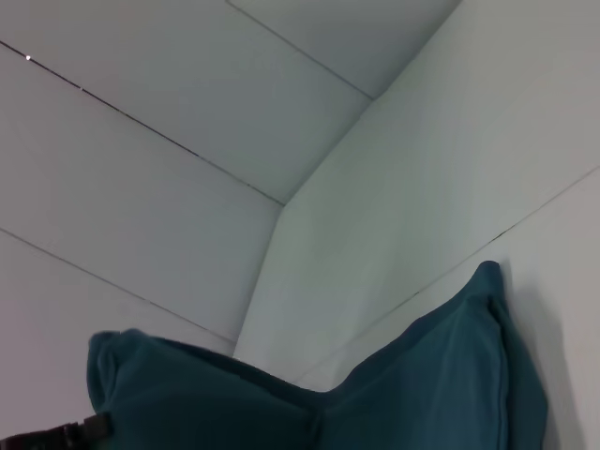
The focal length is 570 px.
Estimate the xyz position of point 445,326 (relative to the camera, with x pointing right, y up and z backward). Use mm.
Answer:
(114, -81, -464)

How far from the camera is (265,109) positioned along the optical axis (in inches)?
47.09

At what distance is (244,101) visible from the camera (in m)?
1.19

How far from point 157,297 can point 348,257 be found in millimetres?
495

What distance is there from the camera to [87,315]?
3.446ft

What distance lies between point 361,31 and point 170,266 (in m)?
0.60

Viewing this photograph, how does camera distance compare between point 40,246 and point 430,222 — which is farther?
point 40,246

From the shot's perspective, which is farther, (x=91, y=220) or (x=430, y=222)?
(x=91, y=220)

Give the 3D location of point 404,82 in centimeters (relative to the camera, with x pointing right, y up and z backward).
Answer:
(17.5, 25.5, -100.7)

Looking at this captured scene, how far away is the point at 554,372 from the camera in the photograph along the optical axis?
0.36 meters

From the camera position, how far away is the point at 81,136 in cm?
120.7

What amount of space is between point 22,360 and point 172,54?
628 millimetres

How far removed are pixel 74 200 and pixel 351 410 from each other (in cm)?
82.7

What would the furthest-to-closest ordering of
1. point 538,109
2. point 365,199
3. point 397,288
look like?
point 365,199 → point 397,288 → point 538,109

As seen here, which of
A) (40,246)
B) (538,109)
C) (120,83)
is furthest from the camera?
(120,83)

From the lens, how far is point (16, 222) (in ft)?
3.48

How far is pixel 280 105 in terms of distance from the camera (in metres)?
1.18

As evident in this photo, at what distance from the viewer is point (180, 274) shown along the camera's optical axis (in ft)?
3.91

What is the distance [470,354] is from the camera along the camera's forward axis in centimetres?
40.0

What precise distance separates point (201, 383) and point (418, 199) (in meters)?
0.36

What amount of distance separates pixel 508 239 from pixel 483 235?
0.04 metres

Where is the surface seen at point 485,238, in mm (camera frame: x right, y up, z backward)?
(161, -11, -513)

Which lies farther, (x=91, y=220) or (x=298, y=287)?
(x=91, y=220)
